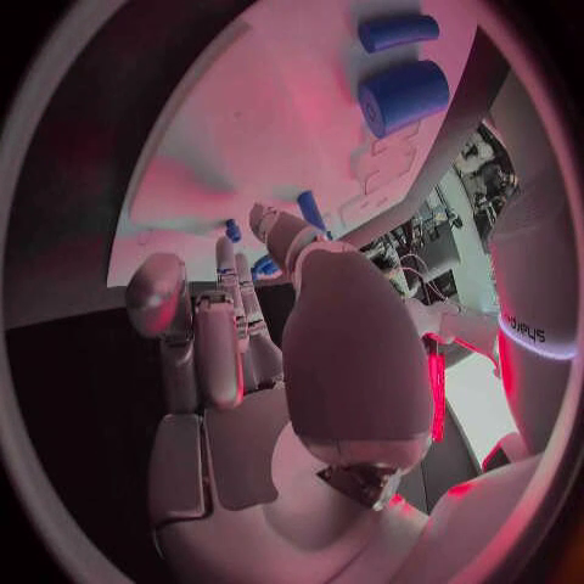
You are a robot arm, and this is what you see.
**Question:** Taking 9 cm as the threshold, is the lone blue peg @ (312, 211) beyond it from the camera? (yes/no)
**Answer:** yes

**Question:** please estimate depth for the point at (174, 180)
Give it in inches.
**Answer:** 3.2 in

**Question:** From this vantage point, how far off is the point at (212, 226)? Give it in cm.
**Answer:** 14.6 cm

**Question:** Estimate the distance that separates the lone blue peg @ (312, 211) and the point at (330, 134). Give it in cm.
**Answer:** 5.6 cm

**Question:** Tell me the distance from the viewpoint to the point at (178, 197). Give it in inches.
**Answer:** 3.7 in

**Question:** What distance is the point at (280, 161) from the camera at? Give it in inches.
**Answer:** 4.4 in

